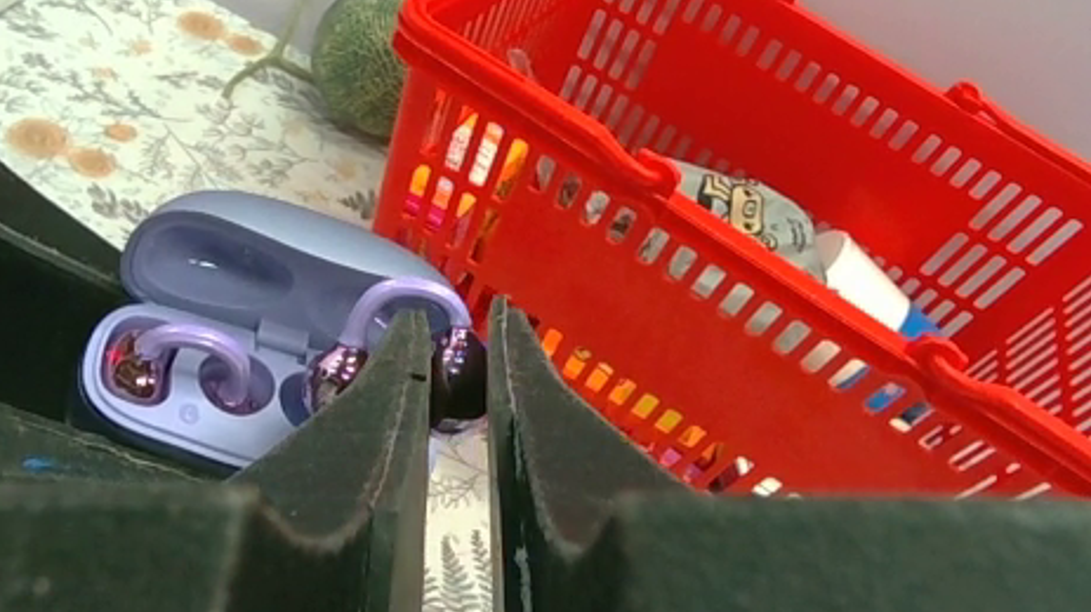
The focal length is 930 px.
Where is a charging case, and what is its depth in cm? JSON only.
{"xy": [262, 269], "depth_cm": 16.0}
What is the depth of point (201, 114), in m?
0.706
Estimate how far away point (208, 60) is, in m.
0.757
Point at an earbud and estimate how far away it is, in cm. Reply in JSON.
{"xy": [460, 363], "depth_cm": 14.8}
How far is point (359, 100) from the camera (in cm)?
70.4
